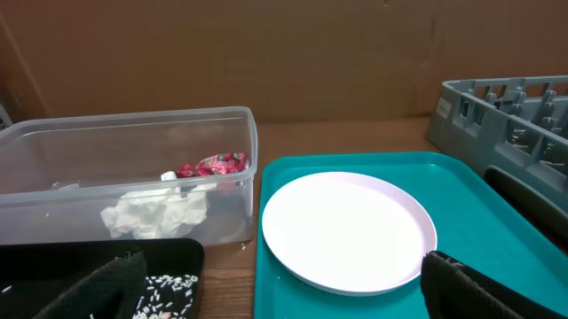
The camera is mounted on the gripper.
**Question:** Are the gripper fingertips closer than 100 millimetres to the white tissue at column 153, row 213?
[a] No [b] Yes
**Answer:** a

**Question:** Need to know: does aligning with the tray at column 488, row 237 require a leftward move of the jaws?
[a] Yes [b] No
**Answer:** b

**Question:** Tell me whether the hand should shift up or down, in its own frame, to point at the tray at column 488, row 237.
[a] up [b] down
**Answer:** b

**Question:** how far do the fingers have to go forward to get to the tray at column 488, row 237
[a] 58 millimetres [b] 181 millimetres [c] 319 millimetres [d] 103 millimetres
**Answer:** b

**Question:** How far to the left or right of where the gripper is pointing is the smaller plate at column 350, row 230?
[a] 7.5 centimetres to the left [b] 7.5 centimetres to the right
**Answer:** b

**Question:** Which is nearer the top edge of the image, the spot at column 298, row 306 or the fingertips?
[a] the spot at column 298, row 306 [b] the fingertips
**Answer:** b

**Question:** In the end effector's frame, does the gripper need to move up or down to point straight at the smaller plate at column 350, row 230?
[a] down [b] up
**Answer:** a

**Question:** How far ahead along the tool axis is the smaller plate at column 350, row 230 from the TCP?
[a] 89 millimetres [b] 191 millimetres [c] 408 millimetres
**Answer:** b

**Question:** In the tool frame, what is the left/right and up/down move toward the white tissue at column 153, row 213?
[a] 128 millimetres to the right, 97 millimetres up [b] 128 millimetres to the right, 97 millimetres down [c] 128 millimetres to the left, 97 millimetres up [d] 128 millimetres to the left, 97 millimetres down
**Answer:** d

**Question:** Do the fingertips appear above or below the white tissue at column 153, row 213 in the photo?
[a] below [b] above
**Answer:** a

